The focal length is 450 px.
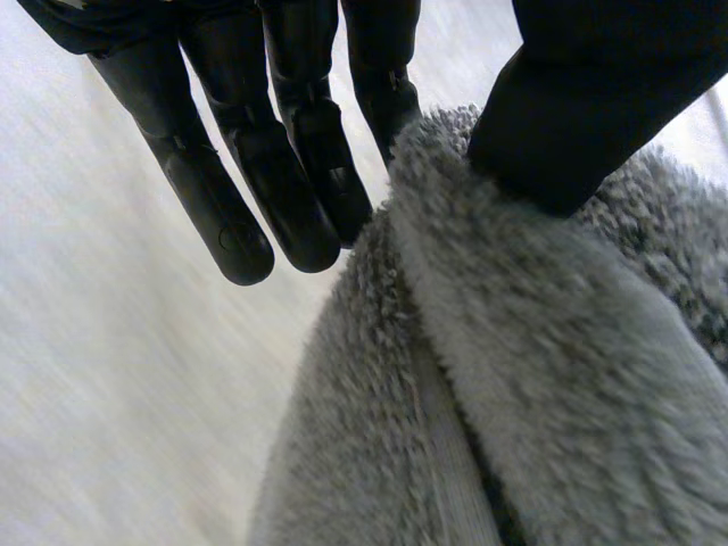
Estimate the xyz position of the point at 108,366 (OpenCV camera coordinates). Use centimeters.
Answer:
(-30.6, 10.8, 53.0)

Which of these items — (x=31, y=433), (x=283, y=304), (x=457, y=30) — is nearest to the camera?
(x=31, y=433)

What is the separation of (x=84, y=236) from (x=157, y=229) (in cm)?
8.6

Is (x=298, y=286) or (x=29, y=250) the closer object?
(x=29, y=250)

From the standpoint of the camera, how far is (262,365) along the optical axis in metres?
0.634

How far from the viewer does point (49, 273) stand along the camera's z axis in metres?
0.520

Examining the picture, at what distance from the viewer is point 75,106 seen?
0.581 metres

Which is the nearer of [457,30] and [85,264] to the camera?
[85,264]

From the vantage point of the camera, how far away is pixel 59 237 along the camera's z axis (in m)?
0.535

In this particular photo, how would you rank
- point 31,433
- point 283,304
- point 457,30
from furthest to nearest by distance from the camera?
point 457,30, point 283,304, point 31,433

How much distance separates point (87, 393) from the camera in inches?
20.12

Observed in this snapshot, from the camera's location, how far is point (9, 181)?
0.520 meters

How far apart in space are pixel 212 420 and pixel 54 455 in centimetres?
17.0

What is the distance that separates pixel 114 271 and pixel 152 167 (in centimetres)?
15.9

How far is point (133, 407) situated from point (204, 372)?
91mm

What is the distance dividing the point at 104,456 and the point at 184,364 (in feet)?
0.437

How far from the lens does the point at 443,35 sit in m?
1.080

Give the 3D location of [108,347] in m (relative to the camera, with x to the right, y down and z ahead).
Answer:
(-0.309, 0.085, 0.535)

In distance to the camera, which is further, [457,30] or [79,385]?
[457,30]

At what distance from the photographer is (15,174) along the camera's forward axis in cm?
52.5

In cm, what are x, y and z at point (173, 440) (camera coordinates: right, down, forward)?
(-23.7, 20.3, 54.9)

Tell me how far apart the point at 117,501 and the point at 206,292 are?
266mm

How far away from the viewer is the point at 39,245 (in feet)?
1.709
